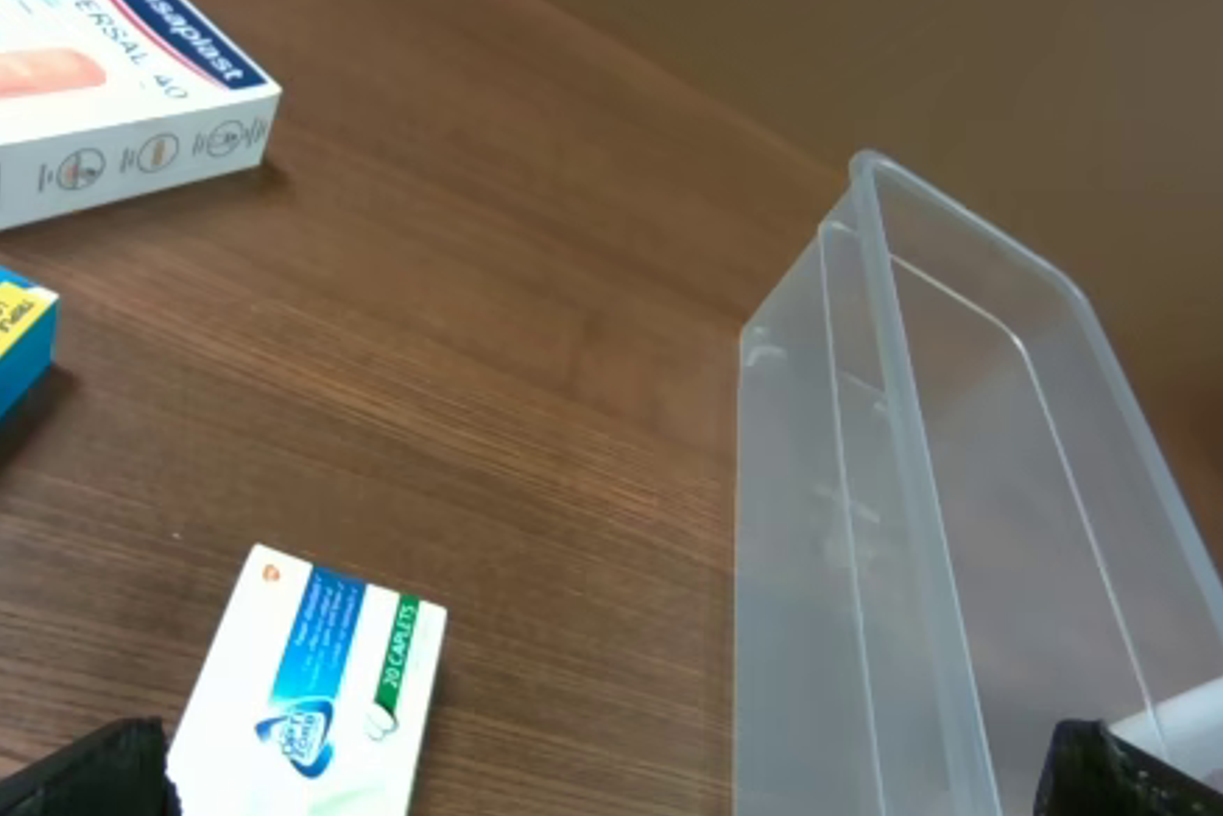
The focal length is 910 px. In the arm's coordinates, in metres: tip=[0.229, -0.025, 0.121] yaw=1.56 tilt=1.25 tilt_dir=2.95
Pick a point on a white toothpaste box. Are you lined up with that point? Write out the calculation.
White toothpaste box: at (319, 753)
Spot straight below the gripper: below the picture
Error right in the picture ≈ -0.008 m
Error up in the picture ≈ 0.043 m
Picture right, in the arm's axes = (cos(yaw), sin(yaw)) = (cos(1.56), sin(1.56)) = (0.011, 1.000)
Picture up, in the arm's axes = (-sin(yaw), cos(yaw)) = (-1.000, 0.011)
Move = error right × picture right + error up × picture up = -0.008 × (0.011, 1.000) + 0.043 × (-1.000, 0.011) = (-0.043, -0.008) m
Goal = tip + move = (0.229, -0.025) + (-0.043, -0.008) = (0.186, -0.033) m
Length of the move = √((-0.043)² + (-0.008)²) = 0.044 m
Lined up (within 0.02 m)? 0.044 ≥ 0.02, so no
